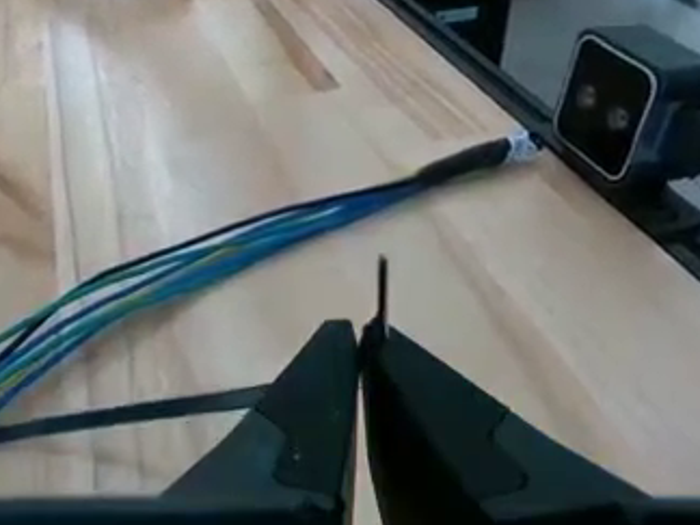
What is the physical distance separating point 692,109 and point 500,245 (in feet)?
0.256

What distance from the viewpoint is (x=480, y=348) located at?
0.707ft

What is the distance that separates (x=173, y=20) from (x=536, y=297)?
0.941 ft

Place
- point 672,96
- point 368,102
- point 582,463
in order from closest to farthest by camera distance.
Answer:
point 582,463 → point 672,96 → point 368,102

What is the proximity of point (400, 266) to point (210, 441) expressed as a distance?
0.294 ft

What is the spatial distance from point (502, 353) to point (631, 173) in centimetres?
9.0

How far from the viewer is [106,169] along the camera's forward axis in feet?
0.933

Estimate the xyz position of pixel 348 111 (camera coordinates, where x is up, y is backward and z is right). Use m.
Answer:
(0.070, -0.322, -0.001)

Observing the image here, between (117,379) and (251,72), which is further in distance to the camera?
(251,72)

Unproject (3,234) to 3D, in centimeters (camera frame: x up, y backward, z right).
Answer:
(1.0, -25.1, -13.0)

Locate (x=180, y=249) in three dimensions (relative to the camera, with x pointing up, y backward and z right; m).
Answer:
(0.005, -0.246, -0.061)

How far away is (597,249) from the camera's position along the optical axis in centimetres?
25.0

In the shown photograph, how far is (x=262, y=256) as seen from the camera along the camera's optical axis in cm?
24.5

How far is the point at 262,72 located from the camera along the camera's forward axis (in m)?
0.353

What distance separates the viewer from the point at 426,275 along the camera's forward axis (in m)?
0.239

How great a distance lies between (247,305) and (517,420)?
0.525ft

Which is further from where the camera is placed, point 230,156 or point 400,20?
point 400,20

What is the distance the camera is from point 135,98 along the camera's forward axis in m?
0.333

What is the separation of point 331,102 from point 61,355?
0.178m

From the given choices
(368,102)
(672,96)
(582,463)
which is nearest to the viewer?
(582,463)

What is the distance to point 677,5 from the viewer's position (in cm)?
246.4

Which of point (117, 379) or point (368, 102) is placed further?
point (368, 102)

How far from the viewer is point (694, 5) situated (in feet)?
8.078
